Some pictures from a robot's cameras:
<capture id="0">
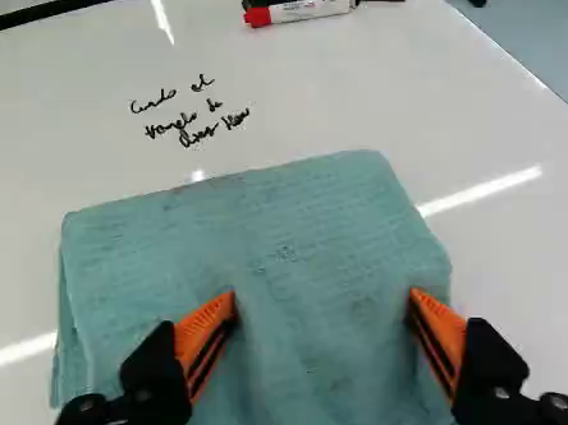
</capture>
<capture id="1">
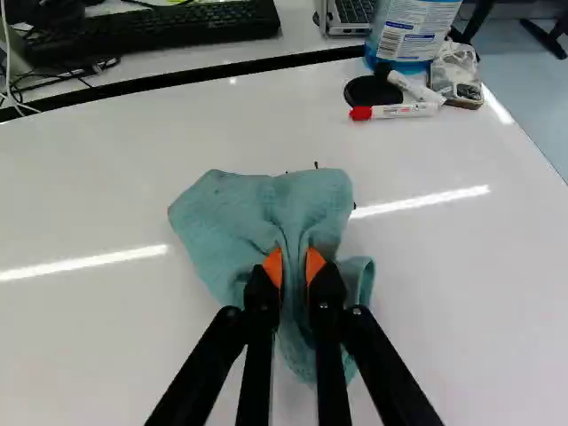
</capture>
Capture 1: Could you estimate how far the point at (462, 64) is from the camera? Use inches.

13.3 inches

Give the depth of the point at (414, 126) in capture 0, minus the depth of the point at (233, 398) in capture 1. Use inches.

3.6 inches

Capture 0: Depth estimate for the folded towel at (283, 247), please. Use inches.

8.2 inches

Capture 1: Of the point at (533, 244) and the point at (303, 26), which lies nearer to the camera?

the point at (533, 244)

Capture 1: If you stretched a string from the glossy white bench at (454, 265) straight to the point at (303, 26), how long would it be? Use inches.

18.7 inches

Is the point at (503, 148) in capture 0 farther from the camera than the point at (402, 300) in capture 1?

yes

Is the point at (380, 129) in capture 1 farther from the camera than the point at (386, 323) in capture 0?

yes

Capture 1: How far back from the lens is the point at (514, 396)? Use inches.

6.8 inches

